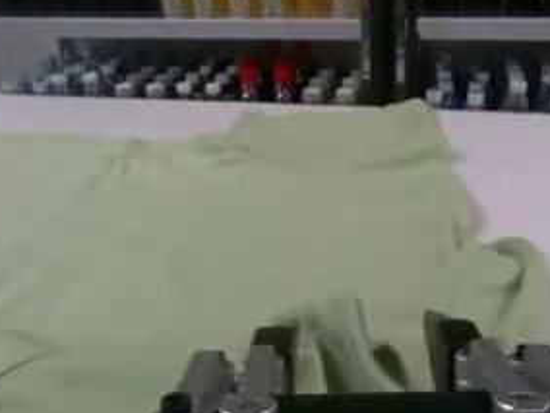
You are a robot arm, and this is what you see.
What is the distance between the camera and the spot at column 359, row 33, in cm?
124.4 centimeters
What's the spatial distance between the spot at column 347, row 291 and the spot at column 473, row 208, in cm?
11.6 centimeters
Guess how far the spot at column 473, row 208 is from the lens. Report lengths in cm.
39.9 centimeters
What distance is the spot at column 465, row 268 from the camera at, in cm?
34.0 centimeters
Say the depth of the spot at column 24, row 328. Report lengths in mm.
337 millimeters
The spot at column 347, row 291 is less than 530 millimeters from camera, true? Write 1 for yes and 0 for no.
1
